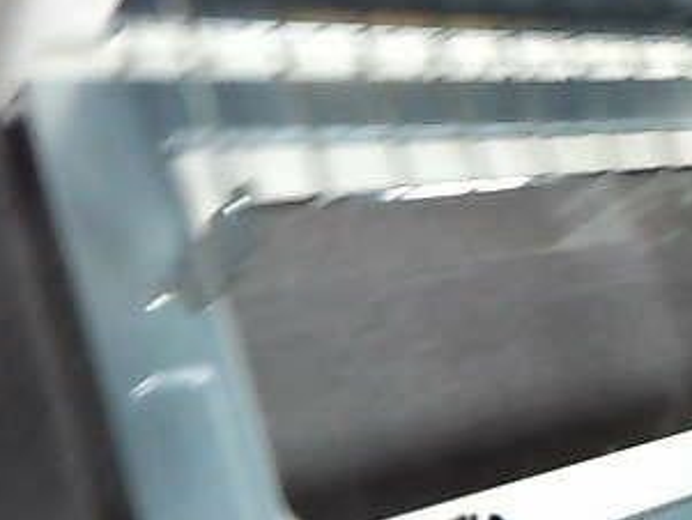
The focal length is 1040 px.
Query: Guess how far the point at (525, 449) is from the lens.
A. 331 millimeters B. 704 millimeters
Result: A.
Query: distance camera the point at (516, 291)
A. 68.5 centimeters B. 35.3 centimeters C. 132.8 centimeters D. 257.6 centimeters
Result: B.
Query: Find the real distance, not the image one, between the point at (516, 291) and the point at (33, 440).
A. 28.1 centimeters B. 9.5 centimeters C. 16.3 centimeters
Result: C.
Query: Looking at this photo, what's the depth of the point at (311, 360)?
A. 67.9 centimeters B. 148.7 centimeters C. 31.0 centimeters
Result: C.
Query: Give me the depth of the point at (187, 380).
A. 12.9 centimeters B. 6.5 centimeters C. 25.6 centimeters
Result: C.
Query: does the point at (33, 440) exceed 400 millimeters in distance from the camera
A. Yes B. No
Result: B.
